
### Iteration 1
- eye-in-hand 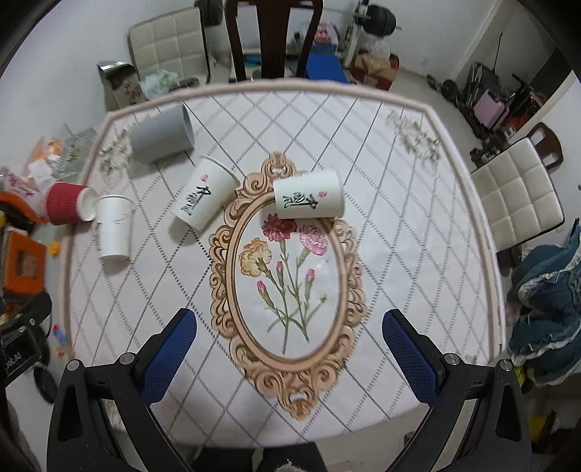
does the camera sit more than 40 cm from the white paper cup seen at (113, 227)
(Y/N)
N.
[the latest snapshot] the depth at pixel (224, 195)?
29.1 cm.

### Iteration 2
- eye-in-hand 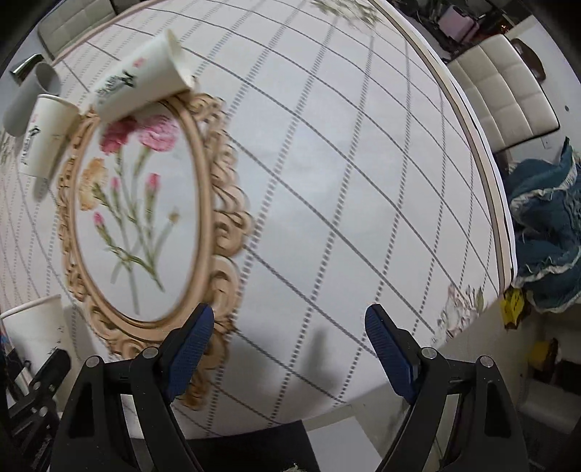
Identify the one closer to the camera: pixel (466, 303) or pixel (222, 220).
Pixel (222, 220).
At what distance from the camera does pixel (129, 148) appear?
15.8 cm.
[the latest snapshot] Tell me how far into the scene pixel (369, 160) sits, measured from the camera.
18.8 cm.
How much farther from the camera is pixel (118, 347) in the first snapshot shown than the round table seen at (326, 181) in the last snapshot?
6.8 cm.

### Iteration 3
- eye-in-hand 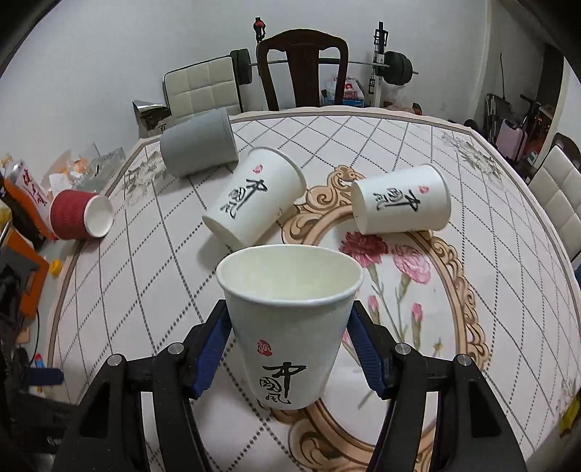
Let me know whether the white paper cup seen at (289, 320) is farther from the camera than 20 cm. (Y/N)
N.
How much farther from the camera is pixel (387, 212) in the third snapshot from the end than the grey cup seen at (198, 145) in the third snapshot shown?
9.3 cm.

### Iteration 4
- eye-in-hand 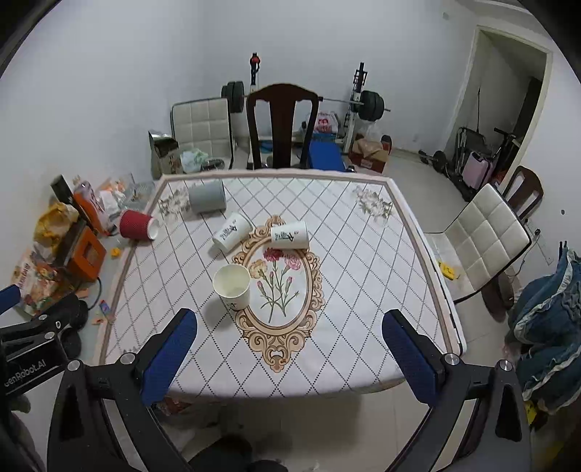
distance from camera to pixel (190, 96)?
141.9 cm.
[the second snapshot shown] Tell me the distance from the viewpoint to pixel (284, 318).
17.6 cm.
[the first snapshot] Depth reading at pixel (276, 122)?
38.5 cm.
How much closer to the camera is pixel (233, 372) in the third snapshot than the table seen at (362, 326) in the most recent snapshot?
30.0 cm.
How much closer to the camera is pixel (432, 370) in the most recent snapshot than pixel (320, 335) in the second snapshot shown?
11.5 cm.
